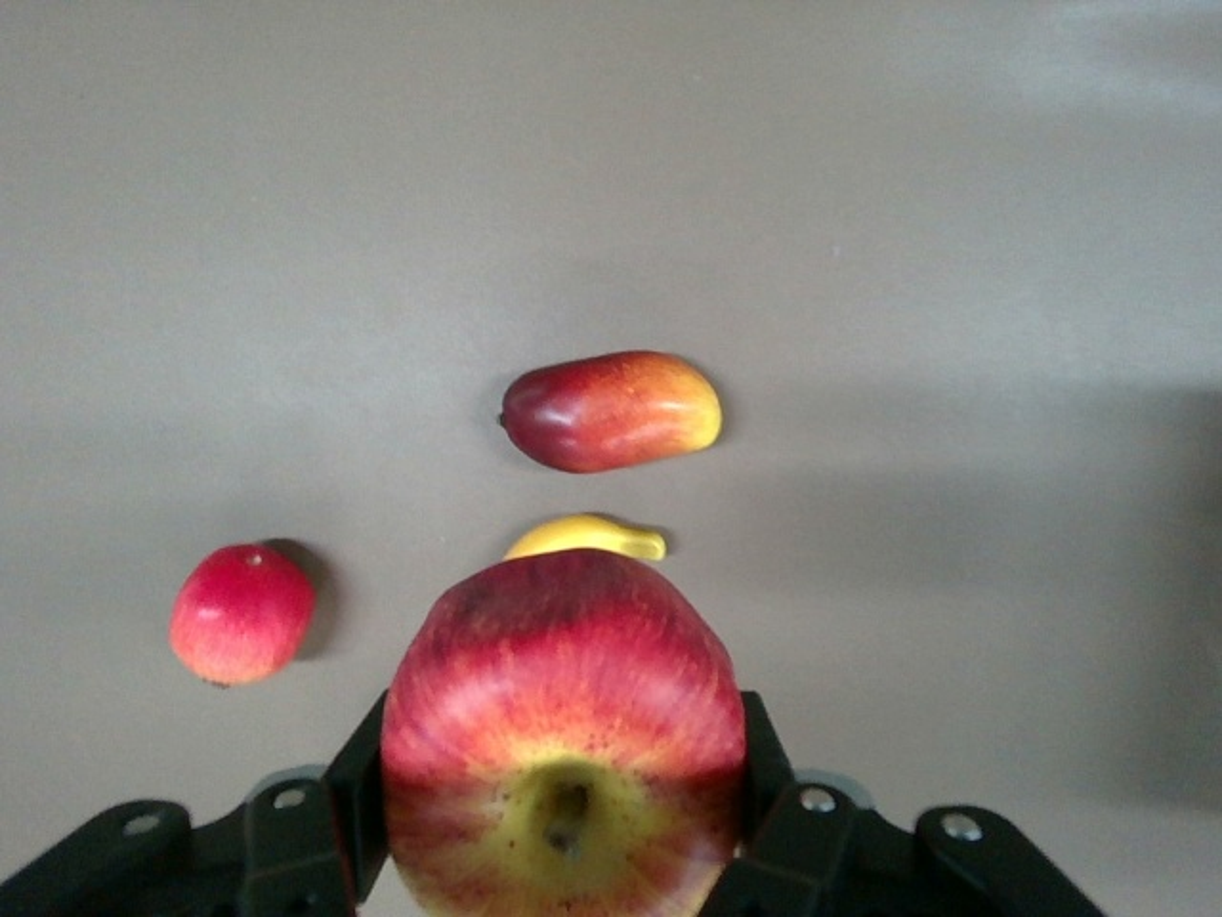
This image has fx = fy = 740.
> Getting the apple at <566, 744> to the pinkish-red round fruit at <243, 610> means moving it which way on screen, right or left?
left
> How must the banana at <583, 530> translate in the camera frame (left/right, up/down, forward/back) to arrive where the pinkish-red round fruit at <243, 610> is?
left by 188 mm, then down by 43 mm, then back by 21 mm
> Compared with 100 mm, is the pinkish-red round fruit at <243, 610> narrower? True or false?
true
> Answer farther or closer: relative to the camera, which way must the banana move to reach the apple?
closer
